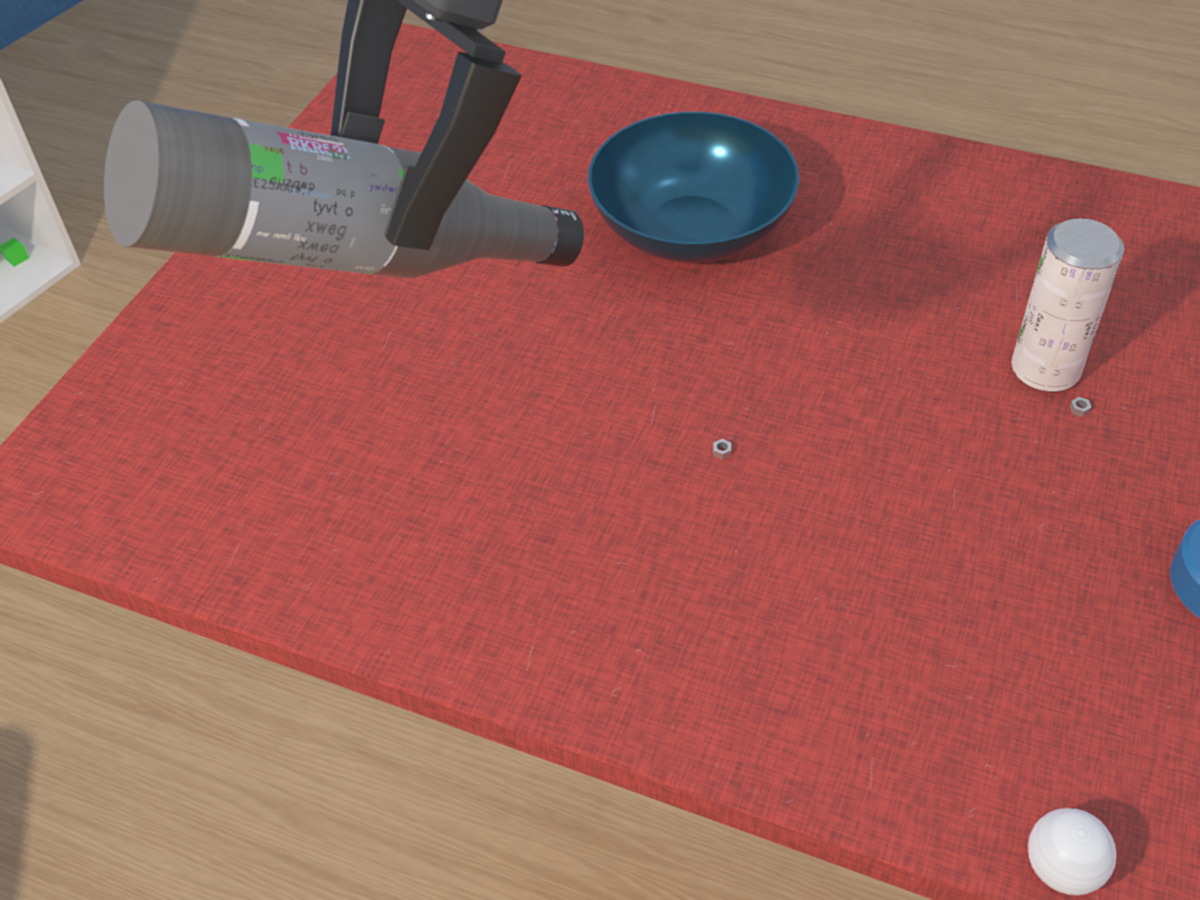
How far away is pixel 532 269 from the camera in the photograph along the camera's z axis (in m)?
1.150

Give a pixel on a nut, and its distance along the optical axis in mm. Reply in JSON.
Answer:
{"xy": [722, 445], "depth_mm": 1011}

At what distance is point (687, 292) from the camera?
1.125 meters

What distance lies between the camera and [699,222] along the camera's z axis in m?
1.177

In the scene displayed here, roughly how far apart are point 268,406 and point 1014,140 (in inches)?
82.90

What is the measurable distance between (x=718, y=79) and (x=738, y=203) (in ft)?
6.003

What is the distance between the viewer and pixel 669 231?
3.840 ft

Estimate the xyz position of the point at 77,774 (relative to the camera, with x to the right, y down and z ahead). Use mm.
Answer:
(-733, 455, 1885)

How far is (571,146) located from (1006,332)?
43.9cm

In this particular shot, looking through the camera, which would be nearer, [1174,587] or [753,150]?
[1174,587]

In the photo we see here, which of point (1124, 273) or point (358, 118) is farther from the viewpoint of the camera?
point (1124, 273)

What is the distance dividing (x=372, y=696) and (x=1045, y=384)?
1.816 feet

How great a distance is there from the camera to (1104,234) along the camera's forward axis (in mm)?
955

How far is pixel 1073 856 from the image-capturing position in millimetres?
753

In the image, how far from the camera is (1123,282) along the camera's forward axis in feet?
3.661

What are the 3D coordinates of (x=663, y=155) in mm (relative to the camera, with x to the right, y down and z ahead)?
(57, -265, 1207)

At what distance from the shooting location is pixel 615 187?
3.877 feet

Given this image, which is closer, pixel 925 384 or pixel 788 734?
pixel 788 734
